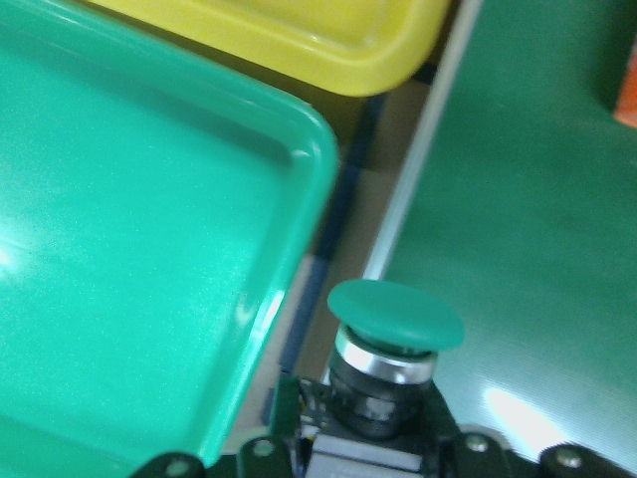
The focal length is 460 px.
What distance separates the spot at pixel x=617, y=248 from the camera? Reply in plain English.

Roughly 17.8 cm from the viewpoint.

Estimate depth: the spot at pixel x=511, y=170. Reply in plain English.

Depth: 17.2 cm.

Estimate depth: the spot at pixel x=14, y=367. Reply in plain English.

About 25.8 cm.

